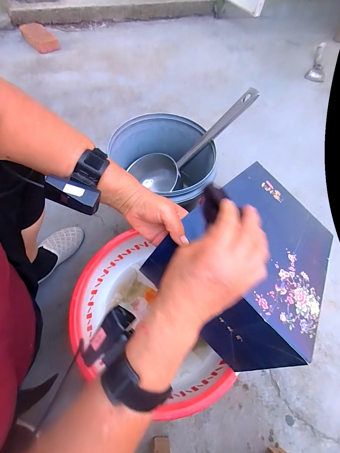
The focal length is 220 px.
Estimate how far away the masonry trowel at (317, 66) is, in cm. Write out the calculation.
Endpoints: (325, 42), (309, 80)
Physical size ≈ 23.4 cm
Apparent size = sqrt((325 - 309)^2 + (80 - 42)^2) = 41 px
Distance from the camera = focal length * physical size / apparent size = 220 * 23.4 / 41 = 125.6 cm
